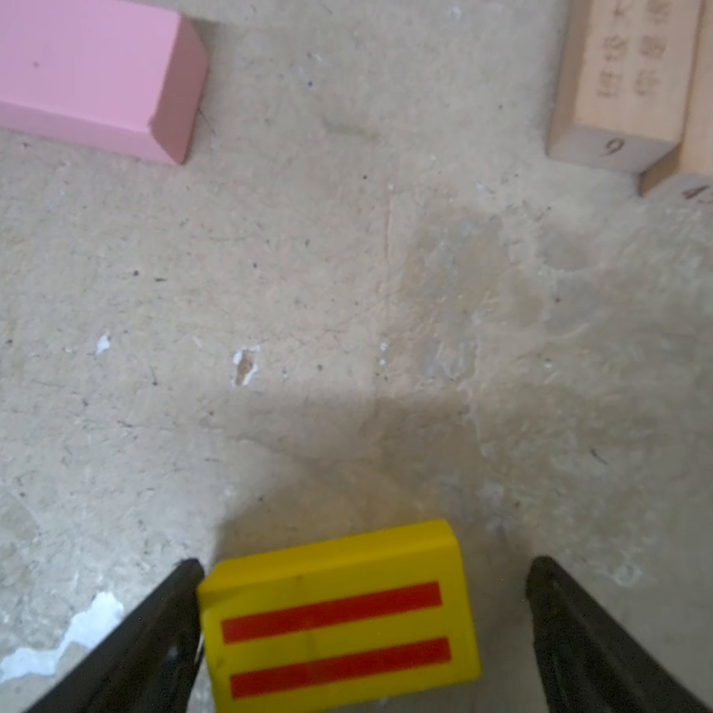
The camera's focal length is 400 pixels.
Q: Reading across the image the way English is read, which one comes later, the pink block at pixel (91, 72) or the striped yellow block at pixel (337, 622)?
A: The striped yellow block
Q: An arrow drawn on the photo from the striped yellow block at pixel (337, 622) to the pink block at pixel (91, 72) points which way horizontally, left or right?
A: Left
